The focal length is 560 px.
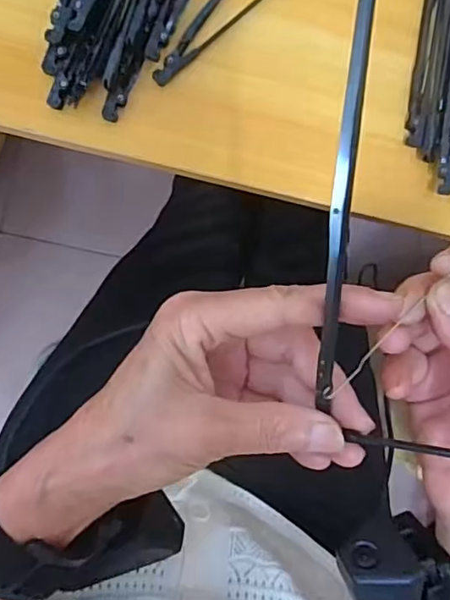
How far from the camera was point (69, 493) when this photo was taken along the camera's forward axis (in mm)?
220

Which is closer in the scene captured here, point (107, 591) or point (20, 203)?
point (107, 591)

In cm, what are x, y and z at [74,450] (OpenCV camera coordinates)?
(-5.9, 5.8, 21.8)

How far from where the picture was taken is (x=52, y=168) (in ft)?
2.69

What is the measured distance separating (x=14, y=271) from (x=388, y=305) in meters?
0.71

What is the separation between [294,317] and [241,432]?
48mm

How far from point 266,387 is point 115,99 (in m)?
0.16

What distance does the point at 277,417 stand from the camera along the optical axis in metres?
0.21

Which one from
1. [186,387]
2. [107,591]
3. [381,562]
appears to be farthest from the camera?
[107,591]

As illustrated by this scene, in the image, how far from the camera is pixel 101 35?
27.8cm

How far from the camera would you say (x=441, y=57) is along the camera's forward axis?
12.21 inches

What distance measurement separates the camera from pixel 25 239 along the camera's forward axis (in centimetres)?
81.5

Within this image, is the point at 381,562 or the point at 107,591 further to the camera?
the point at 107,591

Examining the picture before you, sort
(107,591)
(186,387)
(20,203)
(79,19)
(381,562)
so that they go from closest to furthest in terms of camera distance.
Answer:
(186,387)
(381,562)
(79,19)
(107,591)
(20,203)

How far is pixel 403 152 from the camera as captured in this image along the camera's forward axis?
319 mm

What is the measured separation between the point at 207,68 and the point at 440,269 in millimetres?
161

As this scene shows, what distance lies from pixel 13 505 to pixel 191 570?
5.09 inches

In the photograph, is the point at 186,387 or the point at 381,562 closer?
the point at 186,387

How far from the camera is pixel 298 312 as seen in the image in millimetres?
203

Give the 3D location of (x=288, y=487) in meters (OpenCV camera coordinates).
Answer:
(0.045, 0.132, 0.398)

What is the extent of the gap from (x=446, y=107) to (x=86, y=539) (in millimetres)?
289

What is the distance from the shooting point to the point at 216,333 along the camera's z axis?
0.700 feet

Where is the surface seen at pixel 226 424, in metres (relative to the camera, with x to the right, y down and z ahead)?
(0.000, 0.046, 0.207)
